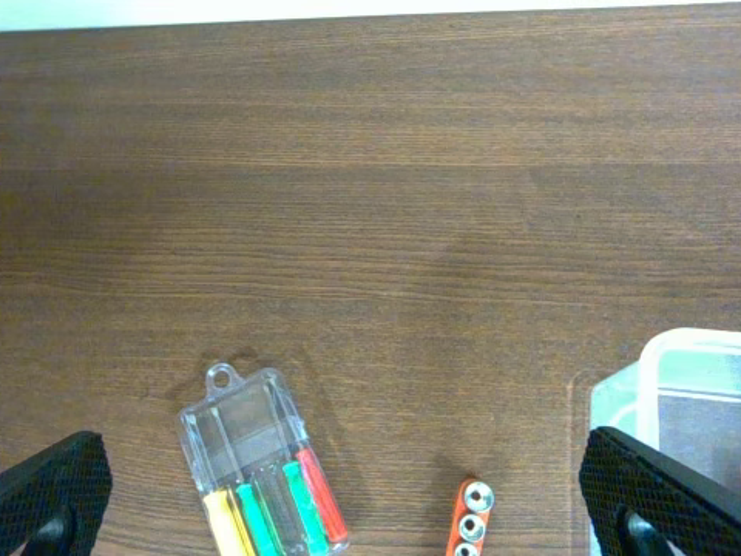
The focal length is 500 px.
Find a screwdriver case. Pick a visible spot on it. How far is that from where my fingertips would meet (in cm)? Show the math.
Where the fingertips would meet: at (343, 457), depth ≈ 9.5 cm
Screwdriver case: at (270, 504), depth ≈ 29.8 cm
Forward = object depth - fingertip depth = 29.8 - 9.5 = 20.3 cm
Right of the fingertips ≈ -4.5 cm
Down from the fingertips ≈ 10.0 cm
Straight-line distance = √(forward² + right² + down²) = √(20.3² + (-4.5)² + 10.0²) = 23.1 cm
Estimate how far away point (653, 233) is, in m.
0.338
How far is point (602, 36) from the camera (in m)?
0.396
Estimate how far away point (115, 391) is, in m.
0.338
